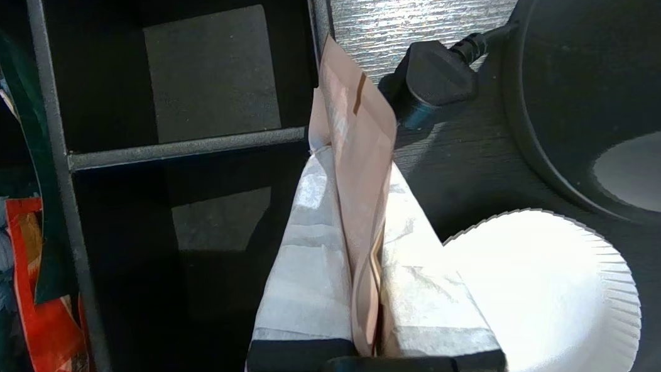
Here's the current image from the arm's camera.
Depth estimate for the surface at column 39, row 288, please.
=> 115 millimetres
Would you say the compartmented box located at column 184, row 150 or the surface at column 254, row 299 is farther from the camera?
=> The surface at column 254, row 299
I need to know which is nearer the camera, the surface at column 228, row 172 or the surface at column 90, row 158.
=> The surface at column 90, row 158
Length of the straight line joining the surface at column 39, row 288 and the compartmented box located at column 184, row 150?
=> 58 millimetres
Calculate the distance from the surface at column 90, row 158 to the surface at column 486, row 23.
=> 180 millimetres
Estimate depth: the surface at column 65, row 88.
=> 115 millimetres
Give the 3D distance separating the surface at column 65, row 88 and the surface at column 228, row 172.
=> 82 millimetres
